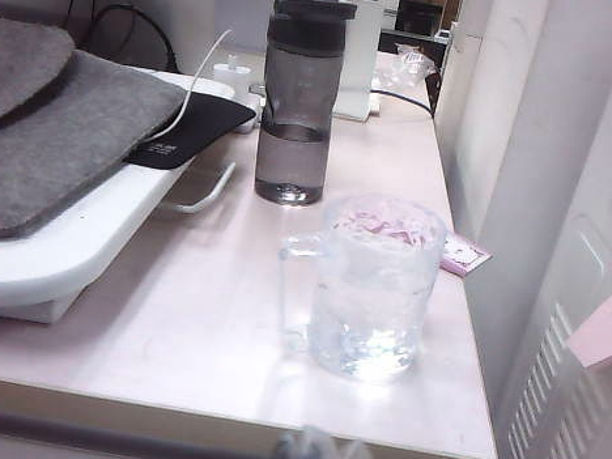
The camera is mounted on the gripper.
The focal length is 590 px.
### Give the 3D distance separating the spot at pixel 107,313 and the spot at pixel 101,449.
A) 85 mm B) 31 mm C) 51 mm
A) 85 mm

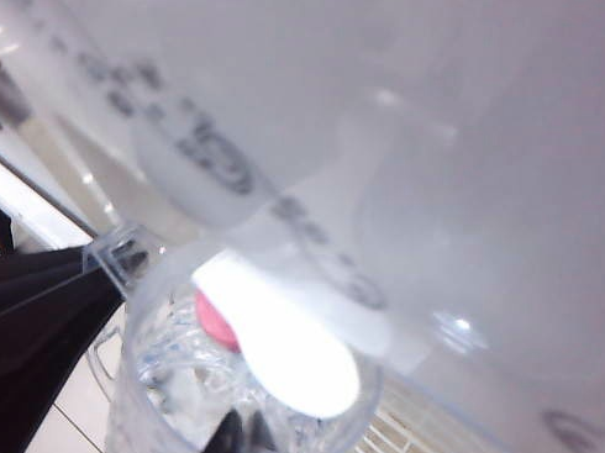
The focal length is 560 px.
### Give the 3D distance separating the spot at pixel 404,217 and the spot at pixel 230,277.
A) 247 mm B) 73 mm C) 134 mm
B) 73 mm

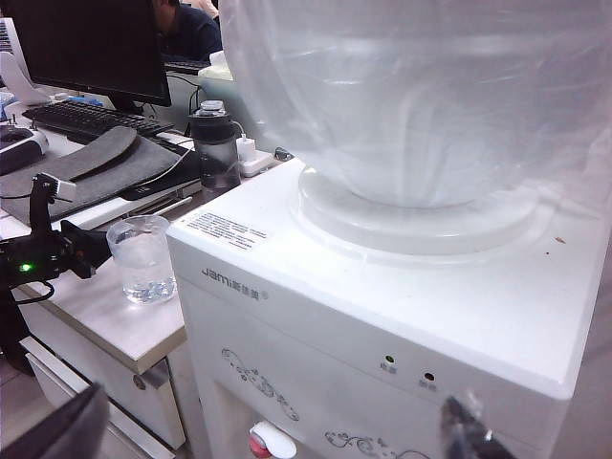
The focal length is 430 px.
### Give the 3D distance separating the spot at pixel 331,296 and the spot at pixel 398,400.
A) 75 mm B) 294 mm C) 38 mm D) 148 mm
A) 75 mm

